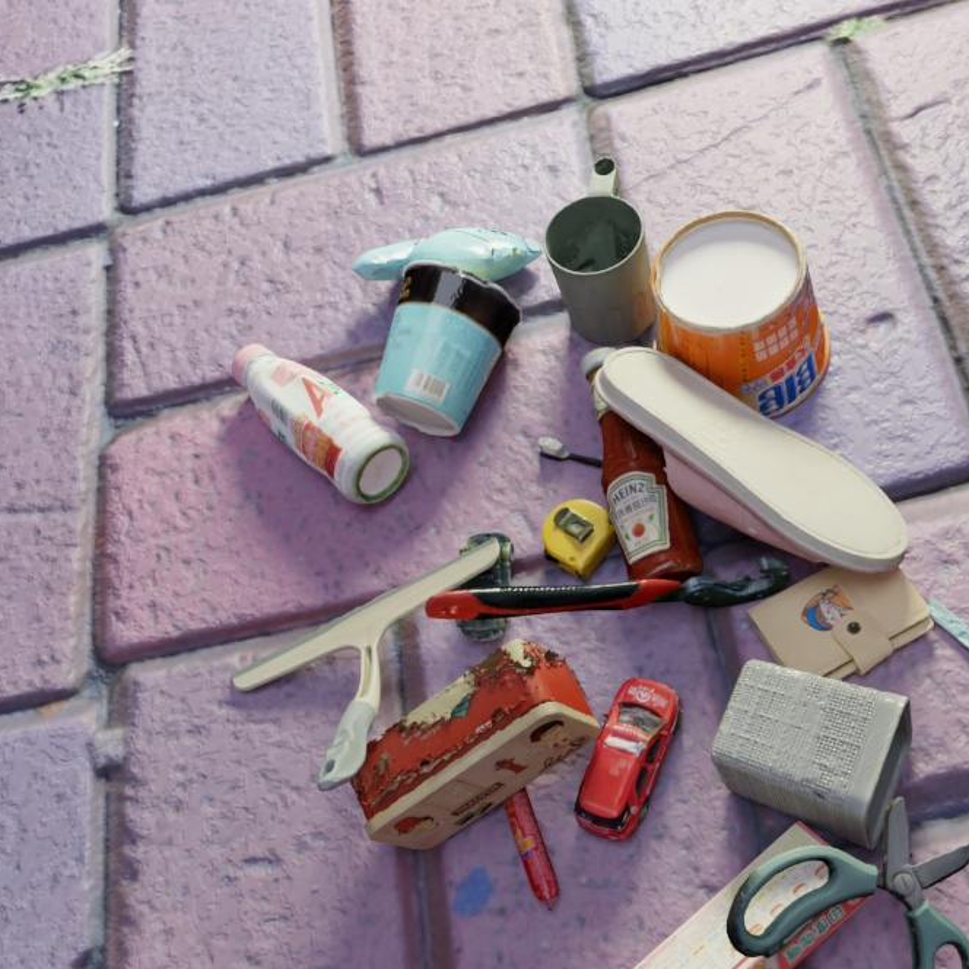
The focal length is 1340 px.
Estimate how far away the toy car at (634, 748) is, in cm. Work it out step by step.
Edges: (656, 681), (599, 836)
Physical size ≈ 11.9 cm
Apparent size = √((656 - 599)² + (836 - 681)²) = 165 px
Distance from the camera = focal length × physical size / apparent size = 1340 × 11.9 / 165 = 96.6 cm
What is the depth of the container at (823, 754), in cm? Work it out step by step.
Edges: (720, 722), (900, 776)
Physical size ≈ 12.8 cm
Apparent size = √((900 - 720)² + (776 - 722)²) = 188 px
Distance from the camera = focal length × physical size / apparent size = 1340 × 12.8 / 188 = 91.2 cm
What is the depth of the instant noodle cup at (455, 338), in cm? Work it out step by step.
Edges: (469, 272), (410, 428)
Physical size ≈ 14.0 cm
Apparent size = √((469 - 410)² + (428 - 272)²) = 167 px
Distance from the camera = focal length × physical size / apparent size = 1340 × 14.0 / 167 = 112.3 cm
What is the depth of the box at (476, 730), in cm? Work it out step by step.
Edges: (365, 825), (578, 683)
Physical size ≈ 18.1 cm
Apparent size = √((578 - 365)² + (825 - 683)²) = 256 px
Distance from the camera = focal length × physical size / apparent size = 1340 × 18.1 / 256 = 94.7 cm
